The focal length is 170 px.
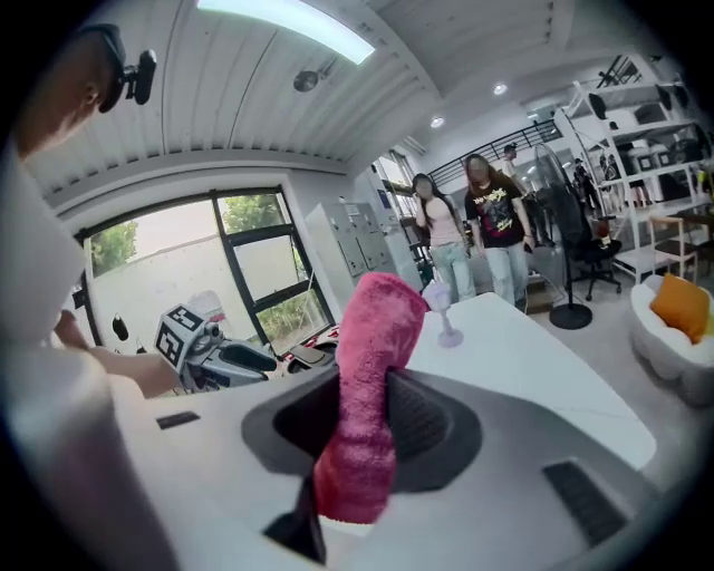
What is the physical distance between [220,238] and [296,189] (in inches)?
45.25

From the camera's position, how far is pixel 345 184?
2.72 metres

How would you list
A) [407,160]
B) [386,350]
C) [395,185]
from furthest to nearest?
[407,160] → [395,185] → [386,350]

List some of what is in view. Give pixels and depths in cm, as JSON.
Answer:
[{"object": "cloth", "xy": [363, 403], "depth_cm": 8.3}]

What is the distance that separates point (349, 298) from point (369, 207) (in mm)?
1341

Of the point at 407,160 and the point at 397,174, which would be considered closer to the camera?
the point at 397,174

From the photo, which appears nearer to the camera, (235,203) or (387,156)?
(235,203)

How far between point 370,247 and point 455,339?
1817mm

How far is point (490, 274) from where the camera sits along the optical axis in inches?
86.04

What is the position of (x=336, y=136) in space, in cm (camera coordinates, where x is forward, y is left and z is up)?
(195.0, 40.0, 210.1)

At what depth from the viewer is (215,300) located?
42.68 inches

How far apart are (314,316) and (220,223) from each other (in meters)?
1.65

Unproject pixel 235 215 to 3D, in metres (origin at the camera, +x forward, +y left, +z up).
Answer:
(1.704, 1.584, 0.830)

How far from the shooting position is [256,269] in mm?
1798

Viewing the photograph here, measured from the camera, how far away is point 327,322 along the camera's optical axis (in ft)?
7.73

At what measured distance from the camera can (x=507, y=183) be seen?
3.281ft

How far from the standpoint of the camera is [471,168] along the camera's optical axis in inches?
43.61

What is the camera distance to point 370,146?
2.31m
